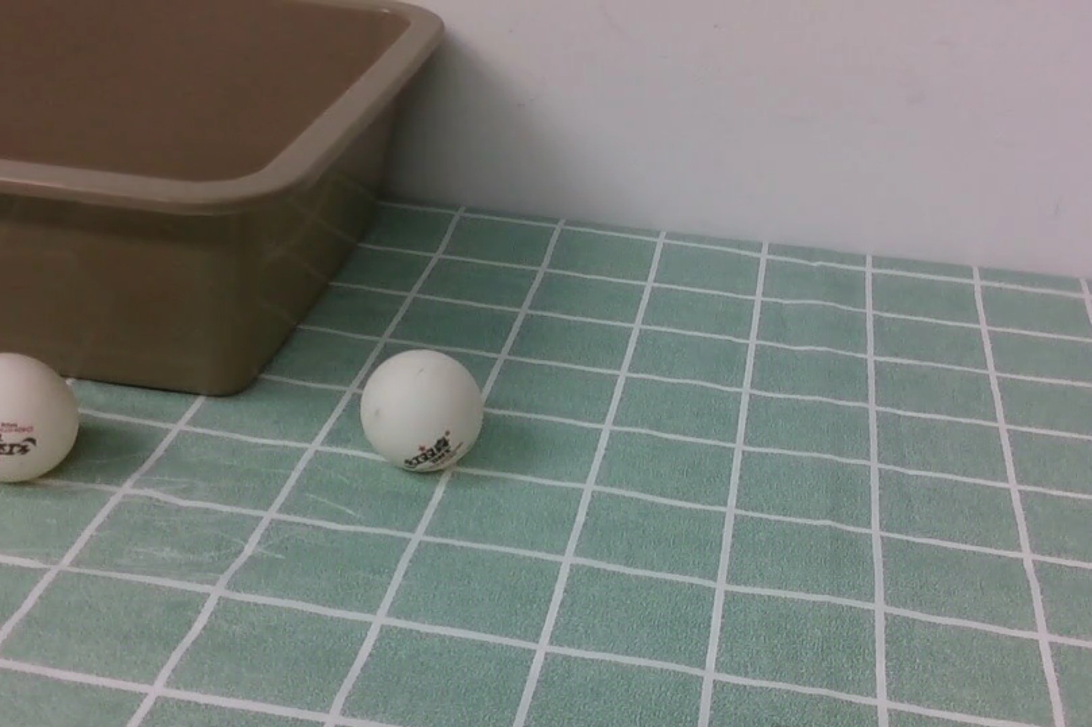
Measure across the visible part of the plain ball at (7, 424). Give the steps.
Real size ≈ 4.0 cm
Endpoints: (7, 354), (7, 482)
Apparent size = 482 - 354 = 128 px
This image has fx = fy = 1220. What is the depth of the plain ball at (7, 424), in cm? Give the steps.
Depth = focal length · real size / apparent size = 1220 · 4.0 / 128 = 38.1 cm
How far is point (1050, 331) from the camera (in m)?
0.527
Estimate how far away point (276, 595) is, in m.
0.359
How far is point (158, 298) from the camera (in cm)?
40.5
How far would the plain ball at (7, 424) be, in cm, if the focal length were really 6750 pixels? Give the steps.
Depth = focal length · real size / apparent size = 6750 · 4.0 / 128 = 210.9 cm
